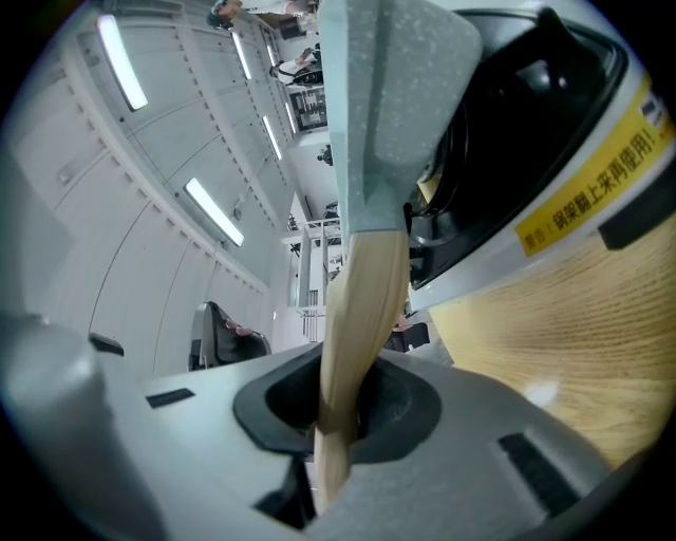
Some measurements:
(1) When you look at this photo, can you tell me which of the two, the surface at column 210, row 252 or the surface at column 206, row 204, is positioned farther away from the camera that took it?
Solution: The more distant is the surface at column 210, row 252.
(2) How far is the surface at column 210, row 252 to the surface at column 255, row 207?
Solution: Around 187 cm, point to point.
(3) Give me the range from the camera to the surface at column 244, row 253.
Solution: The surface at column 244, row 253 sits about 294 cm away.
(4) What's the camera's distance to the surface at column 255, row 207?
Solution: Roughly 341 cm from the viewpoint.
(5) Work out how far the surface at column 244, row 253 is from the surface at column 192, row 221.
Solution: Just about 144 cm.
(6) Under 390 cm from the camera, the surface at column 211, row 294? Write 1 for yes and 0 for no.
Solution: 1
